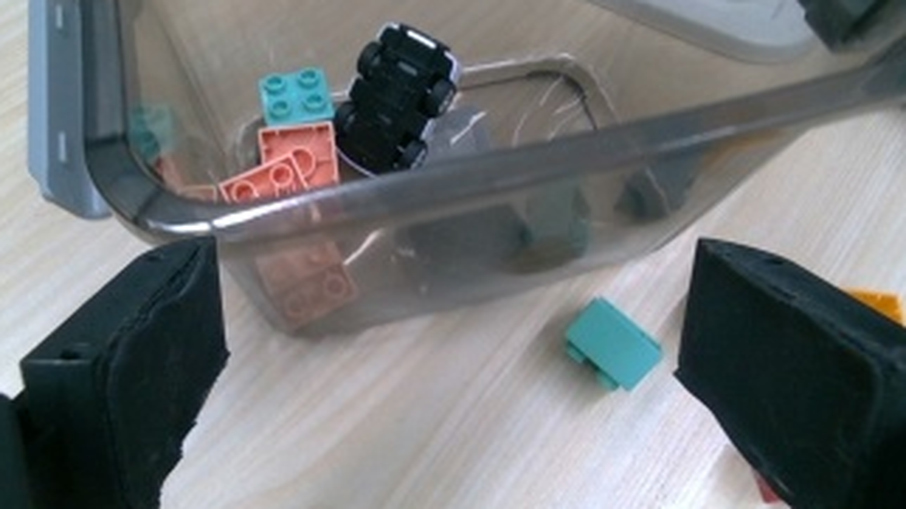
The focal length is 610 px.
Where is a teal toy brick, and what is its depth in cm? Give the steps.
Location: (609, 344)
Edges: (576, 317), (645, 375)
Apparent span = sqrt((645 - 576)**2 + (375 - 317)**2) = 90 px
Actual span ~ 3.3 cm
Depth = focal length * actual span / apparent span = 610 * 3.3 / 90 = 22.4 cm
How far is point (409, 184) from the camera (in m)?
0.142
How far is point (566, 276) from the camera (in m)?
0.270
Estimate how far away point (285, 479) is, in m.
0.232
